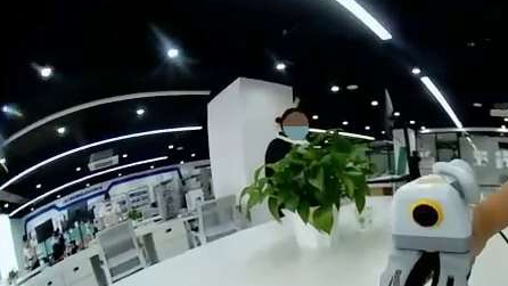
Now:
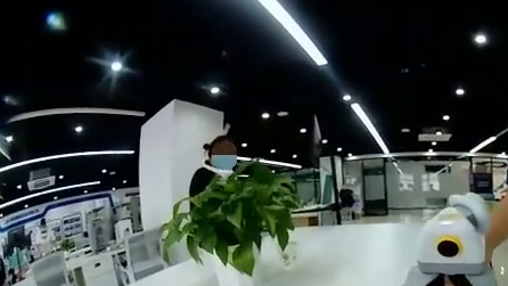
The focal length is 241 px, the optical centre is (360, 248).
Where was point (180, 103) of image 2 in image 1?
[246, 80]
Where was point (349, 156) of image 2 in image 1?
[422, 129]
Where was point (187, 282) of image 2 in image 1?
[262, 241]
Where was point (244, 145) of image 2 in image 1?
[315, 117]
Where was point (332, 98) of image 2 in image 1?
[401, 71]
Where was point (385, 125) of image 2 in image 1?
[457, 99]
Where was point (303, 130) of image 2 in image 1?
[375, 103]
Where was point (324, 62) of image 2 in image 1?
[389, 37]
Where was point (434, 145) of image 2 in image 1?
[506, 121]
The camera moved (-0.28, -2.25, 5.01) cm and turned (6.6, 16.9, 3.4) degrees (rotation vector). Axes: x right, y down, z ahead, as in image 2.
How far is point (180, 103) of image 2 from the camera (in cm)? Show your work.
Match in image 1: (246, 80)
Lens distortion: too large to triangulate
Depth ~ 212.3 cm
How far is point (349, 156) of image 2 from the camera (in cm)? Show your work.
Match in image 1: (422, 129)
Lens distortion: too large to triangulate
Depth ~ 574.6 cm
